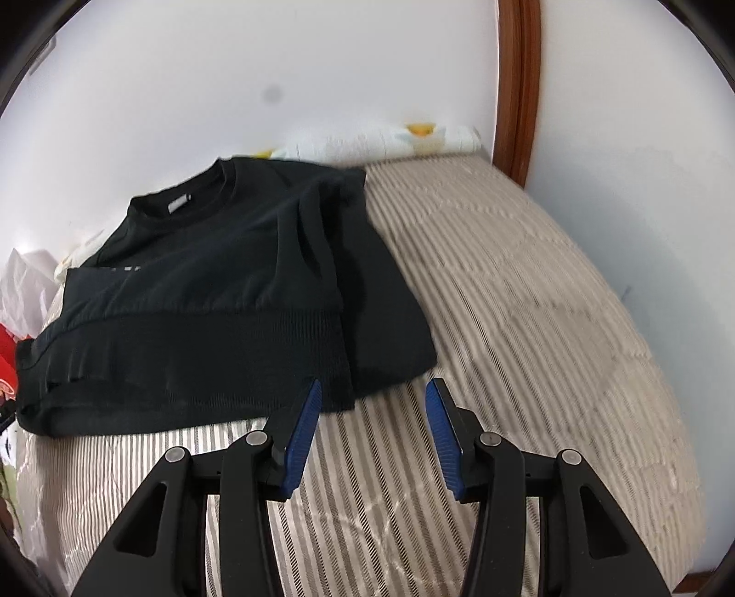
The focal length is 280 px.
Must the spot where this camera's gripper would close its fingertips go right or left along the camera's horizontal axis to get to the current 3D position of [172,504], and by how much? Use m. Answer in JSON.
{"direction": "left", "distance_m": 0.051}

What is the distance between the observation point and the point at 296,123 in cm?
35.4

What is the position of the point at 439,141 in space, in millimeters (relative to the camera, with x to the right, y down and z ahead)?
(107, -267, 375)

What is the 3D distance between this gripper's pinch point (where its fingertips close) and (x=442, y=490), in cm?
7.9

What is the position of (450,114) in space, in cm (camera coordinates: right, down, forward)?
(13.7, -34.0, 38.3)

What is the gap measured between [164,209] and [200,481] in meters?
0.431

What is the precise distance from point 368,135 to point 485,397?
39.5 cm

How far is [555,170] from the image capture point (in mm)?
367

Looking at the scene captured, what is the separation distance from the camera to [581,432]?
14.2 centimetres

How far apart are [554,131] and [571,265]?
28.7 centimetres

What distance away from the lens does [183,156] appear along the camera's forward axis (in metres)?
0.338

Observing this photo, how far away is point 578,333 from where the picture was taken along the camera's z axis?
190 mm

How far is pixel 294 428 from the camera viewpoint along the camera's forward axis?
83 mm

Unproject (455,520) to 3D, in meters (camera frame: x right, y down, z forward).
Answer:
(0.049, 0.120, 0.125)

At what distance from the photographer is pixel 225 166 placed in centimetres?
31.7

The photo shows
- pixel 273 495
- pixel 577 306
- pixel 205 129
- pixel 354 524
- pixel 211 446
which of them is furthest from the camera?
pixel 205 129

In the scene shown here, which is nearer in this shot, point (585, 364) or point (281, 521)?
point (281, 521)

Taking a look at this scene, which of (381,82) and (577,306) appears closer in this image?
(577,306)

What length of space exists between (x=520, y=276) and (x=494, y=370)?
0.103 metres

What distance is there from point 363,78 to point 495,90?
0.786ft

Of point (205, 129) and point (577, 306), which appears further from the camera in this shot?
point (205, 129)

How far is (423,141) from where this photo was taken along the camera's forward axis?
0.374 meters

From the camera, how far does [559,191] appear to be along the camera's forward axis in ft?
1.242

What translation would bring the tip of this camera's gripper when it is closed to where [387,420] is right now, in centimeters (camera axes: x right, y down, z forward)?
(0.9, 3.2, 3.9)

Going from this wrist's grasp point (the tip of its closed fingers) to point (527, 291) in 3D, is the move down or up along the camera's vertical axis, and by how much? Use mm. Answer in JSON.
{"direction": "up", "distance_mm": 55}

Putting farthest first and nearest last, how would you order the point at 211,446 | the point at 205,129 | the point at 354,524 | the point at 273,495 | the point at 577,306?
the point at 205,129 → the point at 577,306 → the point at 211,446 → the point at 354,524 → the point at 273,495

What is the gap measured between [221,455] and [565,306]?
263mm
